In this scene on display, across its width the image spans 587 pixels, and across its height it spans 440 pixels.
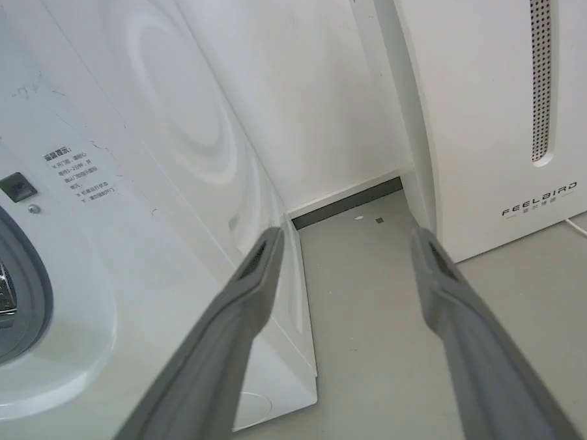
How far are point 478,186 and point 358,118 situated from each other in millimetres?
379

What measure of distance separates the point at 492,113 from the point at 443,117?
0.233 feet

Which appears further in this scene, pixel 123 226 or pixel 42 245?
pixel 42 245

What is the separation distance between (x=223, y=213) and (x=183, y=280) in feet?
0.401

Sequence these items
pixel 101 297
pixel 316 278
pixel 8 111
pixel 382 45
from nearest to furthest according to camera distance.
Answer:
pixel 8 111 < pixel 101 297 < pixel 382 45 < pixel 316 278

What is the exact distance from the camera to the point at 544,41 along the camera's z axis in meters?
0.357

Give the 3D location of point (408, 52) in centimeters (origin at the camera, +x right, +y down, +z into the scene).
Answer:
(15.0, -22.2, 40.4)

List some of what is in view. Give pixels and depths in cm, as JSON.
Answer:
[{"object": "white FEELBIRD appliance", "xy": [512, 118], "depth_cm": 41.2}]

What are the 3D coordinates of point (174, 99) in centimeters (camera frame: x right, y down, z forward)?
(-15.1, -15.5, 43.6)

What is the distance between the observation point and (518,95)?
15.47 inches

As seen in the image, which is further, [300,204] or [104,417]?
[300,204]

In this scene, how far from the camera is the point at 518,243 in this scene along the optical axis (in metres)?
0.572

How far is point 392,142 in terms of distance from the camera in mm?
612

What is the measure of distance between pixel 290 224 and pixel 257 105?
0.310 m

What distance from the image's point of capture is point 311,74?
0.722 m

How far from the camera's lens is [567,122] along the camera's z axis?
0.418 metres

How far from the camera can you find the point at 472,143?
43.4cm

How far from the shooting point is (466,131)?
0.422 metres
